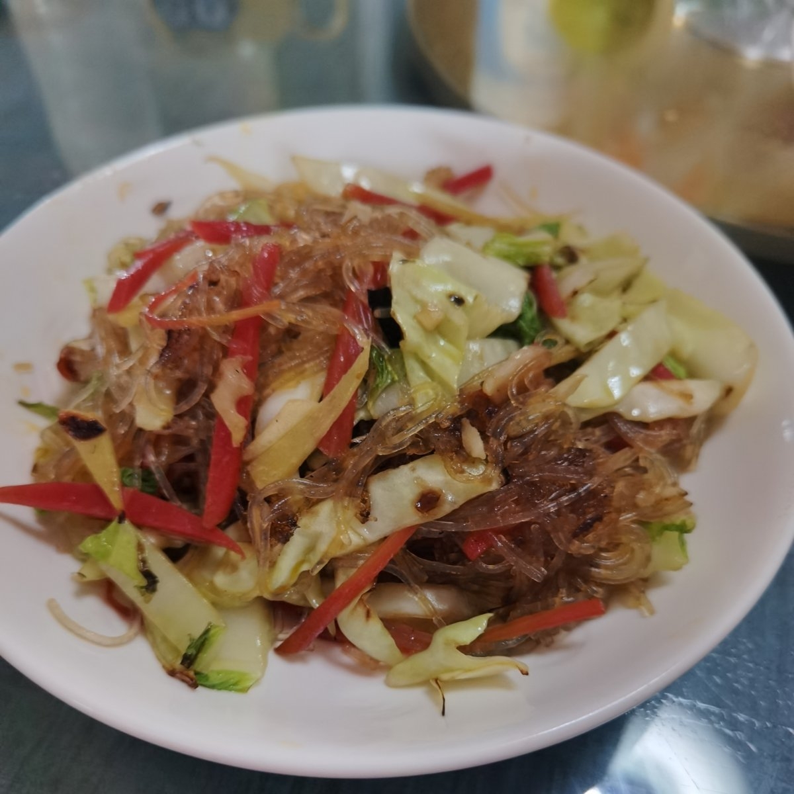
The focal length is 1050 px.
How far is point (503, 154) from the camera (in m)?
0.363
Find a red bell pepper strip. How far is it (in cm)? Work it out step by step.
Location: (250, 364)
Edge pixels: (212, 524), (266, 243)
Apparent span = sqrt((266 - 212)^2 + (524 - 243)^2) = 286 px
Real span ≈ 7.4 cm
Depth = focal length * real span / apparent span = 1050 * 7.4 / 286 = 27.2 cm
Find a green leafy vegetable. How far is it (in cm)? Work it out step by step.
Location: (160, 603)
Edge pixels: (103, 530), (210, 654)
Apparent span = sqrt((210 - 103)^2 + (654 - 530)^2) = 164 px
Real span ≈ 4.1 cm
Depth = focal length * real span / apparent span = 1050 * 4.1 / 164 = 26.2 cm
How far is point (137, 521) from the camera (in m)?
0.273
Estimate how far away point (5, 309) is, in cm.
30.5
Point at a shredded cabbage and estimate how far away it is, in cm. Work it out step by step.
Location: (451, 658)
Edge pixels: (388, 672), (523, 663)
Apparent span = sqrt((523 - 388)^2 + (672 - 663)^2) = 135 px
Real span ≈ 3.3 cm
Depth = focal length * real span / apparent span = 1050 * 3.3 / 135 = 25.7 cm
